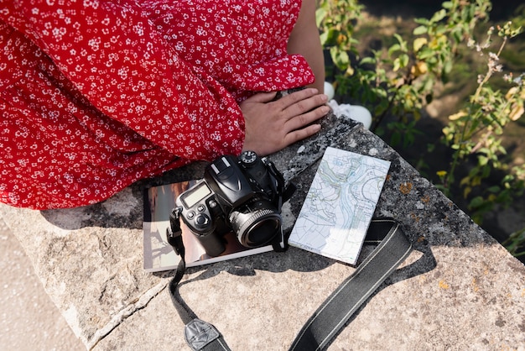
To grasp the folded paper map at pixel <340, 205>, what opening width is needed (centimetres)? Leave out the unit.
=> 9.3
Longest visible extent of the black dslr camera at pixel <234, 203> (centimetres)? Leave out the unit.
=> 16.3
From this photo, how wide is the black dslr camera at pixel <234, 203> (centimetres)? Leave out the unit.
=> 11.5
